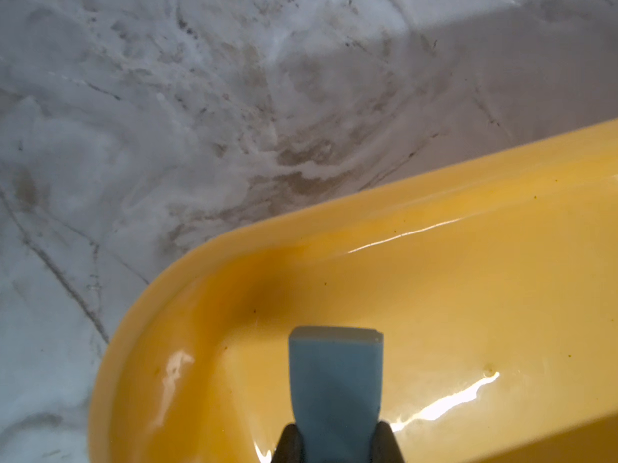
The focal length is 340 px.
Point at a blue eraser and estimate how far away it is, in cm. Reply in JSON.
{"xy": [335, 357], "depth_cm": 8.2}
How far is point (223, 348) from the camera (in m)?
0.134
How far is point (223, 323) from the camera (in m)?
0.132
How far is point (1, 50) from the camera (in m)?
0.123
